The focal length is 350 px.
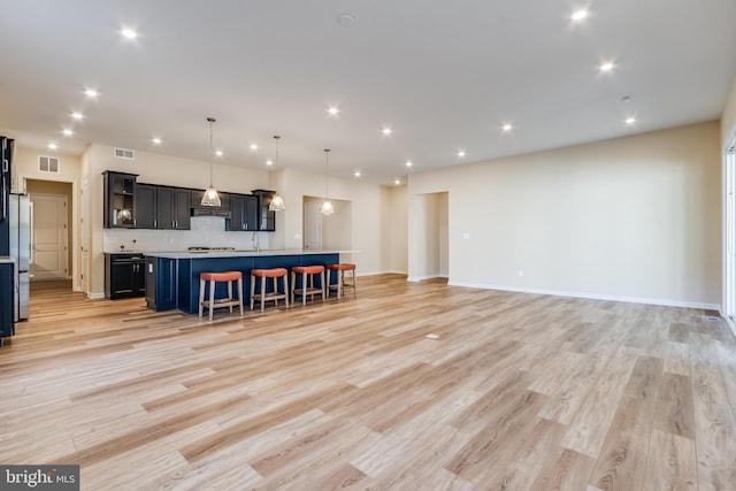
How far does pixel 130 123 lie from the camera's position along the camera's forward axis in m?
5.25

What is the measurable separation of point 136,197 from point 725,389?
328 inches

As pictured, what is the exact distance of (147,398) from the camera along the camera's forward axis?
7.91ft

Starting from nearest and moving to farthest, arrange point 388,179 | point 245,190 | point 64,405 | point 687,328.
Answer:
point 64,405 < point 687,328 < point 245,190 < point 388,179

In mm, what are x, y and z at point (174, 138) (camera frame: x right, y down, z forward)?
(-3359, -1854, 5996)

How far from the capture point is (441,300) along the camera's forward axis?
245 inches

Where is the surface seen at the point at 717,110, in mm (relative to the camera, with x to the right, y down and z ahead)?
(4875, -1879, 4832)

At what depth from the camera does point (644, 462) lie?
173 centimetres

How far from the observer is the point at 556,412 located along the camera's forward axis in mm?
2246

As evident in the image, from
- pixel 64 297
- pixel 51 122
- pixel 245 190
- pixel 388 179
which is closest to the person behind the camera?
pixel 51 122

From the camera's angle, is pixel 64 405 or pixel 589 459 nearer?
pixel 589 459

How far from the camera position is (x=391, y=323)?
14.8 ft

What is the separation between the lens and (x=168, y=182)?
7262mm

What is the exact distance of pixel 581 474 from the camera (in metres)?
1.64

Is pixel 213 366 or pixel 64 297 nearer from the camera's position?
pixel 213 366

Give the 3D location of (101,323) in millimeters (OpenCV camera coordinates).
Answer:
(-3439, 1010, 4469)

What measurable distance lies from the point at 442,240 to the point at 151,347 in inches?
322

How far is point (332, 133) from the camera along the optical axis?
18.8 feet

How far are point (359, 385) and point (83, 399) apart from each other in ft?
6.28

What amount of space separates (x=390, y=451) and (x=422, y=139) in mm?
5283

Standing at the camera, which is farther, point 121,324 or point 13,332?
point 121,324

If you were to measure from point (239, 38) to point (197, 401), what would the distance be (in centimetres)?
299

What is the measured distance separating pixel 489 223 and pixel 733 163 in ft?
12.6
